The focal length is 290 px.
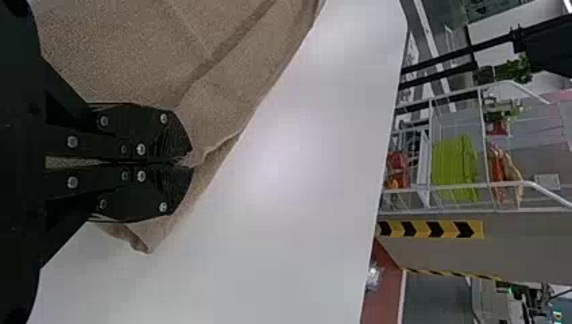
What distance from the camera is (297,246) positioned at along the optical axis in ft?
1.33

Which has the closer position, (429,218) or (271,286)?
(271,286)

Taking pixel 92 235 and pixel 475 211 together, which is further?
pixel 475 211

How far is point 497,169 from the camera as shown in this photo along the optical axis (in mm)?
1423

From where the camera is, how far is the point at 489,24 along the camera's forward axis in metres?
8.11

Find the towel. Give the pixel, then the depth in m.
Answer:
(223, 87), 0.327 m

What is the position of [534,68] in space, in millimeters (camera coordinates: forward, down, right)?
(1787, -570, 1505)

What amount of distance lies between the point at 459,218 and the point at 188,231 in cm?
215.3

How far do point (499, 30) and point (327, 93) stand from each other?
31.687 feet

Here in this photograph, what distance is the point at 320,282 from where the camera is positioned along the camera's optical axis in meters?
0.44

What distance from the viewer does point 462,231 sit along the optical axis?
2007 mm

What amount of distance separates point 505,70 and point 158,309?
9964 millimetres

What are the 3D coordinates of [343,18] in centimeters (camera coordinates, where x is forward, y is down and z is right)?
(63.6, -31.1, 11.5)

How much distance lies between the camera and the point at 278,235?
0.38 m

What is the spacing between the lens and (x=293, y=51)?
44.4cm

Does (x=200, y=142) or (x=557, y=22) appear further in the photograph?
(x=557, y=22)

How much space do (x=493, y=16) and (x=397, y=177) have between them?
9.17 m

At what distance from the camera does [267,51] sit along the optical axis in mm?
398
